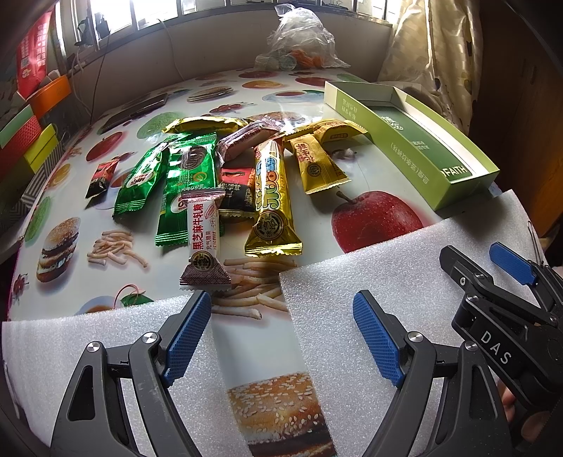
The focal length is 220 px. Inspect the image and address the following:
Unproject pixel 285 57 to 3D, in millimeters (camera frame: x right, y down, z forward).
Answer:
(15, -459, 414)

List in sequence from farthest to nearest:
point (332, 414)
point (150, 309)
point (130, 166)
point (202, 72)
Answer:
point (202, 72)
point (130, 166)
point (150, 309)
point (332, 414)

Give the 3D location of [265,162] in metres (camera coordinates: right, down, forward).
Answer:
(-0.011, -0.057, 0.163)

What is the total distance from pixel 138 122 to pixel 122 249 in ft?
0.980

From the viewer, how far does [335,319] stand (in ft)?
0.380

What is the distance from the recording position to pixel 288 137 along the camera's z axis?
0.199 metres

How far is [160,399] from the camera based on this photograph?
0.136 feet

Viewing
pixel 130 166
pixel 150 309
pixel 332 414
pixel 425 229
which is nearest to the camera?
pixel 332 414

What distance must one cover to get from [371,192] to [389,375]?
0.152 metres

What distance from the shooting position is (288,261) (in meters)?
0.142

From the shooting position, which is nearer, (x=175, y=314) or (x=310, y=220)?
(x=175, y=314)

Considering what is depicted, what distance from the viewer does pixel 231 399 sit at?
0.092 m

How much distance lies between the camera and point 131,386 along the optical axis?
0.087 metres

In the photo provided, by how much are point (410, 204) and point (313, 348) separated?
149mm

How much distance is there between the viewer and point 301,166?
175 millimetres

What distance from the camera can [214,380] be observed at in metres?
0.097

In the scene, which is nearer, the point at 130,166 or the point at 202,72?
the point at 130,166

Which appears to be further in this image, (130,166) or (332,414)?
(130,166)

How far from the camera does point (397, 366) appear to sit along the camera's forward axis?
5.9 centimetres

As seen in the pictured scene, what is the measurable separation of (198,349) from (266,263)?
0.070m

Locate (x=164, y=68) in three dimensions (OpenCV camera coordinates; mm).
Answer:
(-335, -488, 417)

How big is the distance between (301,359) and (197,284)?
77 millimetres

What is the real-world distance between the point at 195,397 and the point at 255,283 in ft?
0.268
